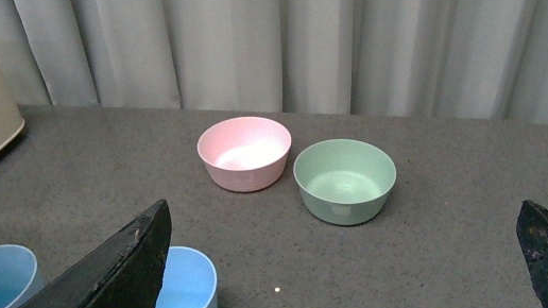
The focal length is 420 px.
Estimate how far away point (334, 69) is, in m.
0.672
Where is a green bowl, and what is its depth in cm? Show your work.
Position in the image: (344, 175)
Edge pixels: (297, 182), (394, 182)
Apparent size = 394 - 297 = 97 px
Actual size ≈ 11.5 cm
Depth = focal length × actual size / apparent size = 420 × 11.5 / 97 = 49.8 cm
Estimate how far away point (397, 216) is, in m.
0.492
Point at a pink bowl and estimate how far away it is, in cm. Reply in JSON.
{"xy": [242, 151], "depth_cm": 59.9}
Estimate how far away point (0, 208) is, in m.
0.511
